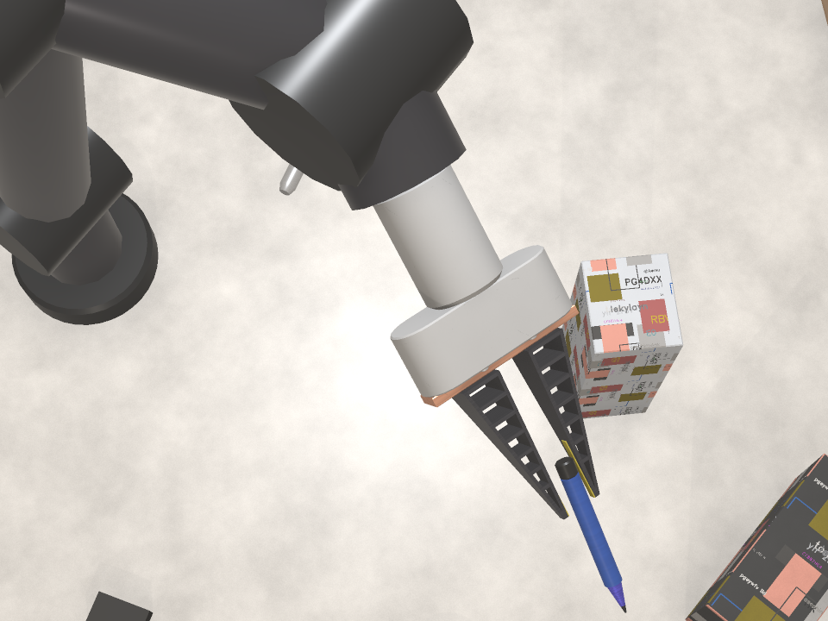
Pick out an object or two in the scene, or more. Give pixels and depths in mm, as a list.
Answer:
- box [622, 333]: 1022 mm
- marker [591, 528]: 819 mm

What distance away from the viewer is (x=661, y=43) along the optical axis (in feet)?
4.315

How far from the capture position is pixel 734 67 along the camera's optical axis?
1.306m

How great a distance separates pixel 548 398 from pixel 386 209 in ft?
0.476

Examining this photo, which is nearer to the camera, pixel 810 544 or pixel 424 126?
pixel 424 126

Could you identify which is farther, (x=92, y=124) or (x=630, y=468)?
(x=92, y=124)

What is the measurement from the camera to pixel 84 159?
3.220 ft

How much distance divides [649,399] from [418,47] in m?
0.520

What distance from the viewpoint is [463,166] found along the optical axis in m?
1.275

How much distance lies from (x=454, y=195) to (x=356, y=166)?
0.064 m

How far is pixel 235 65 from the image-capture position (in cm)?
69.8

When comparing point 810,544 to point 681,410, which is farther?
point 681,410

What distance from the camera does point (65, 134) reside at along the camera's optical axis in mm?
873

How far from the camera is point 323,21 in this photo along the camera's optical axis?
71.0 cm

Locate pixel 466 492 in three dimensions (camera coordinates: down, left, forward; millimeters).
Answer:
(152, -44, 1177)

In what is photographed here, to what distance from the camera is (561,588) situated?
3.773 ft

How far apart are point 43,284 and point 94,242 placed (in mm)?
87

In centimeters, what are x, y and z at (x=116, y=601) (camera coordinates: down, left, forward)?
(23.5, 24.1, 113.5)
